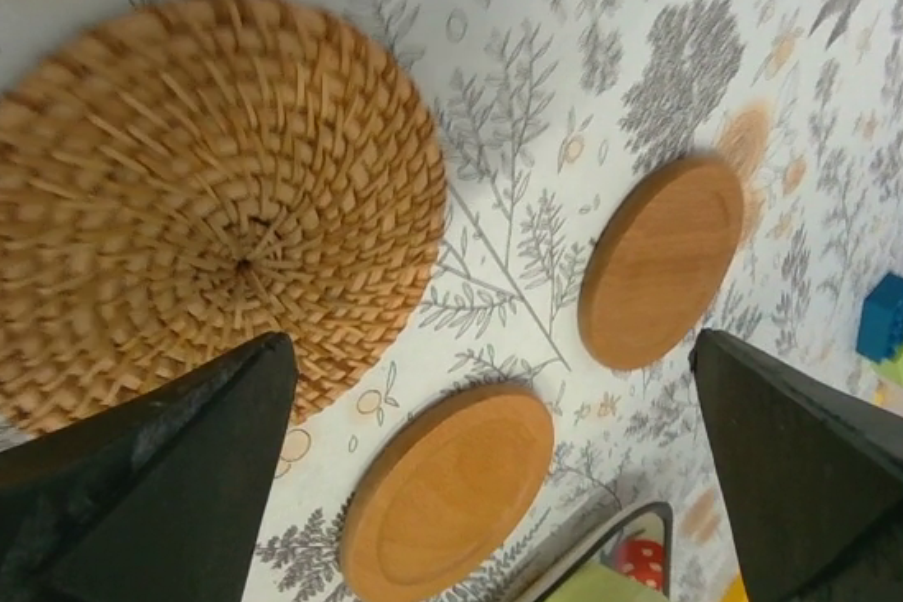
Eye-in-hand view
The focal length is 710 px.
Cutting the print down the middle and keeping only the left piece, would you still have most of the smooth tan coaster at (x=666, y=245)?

no

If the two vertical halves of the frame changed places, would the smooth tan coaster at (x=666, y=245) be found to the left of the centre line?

yes

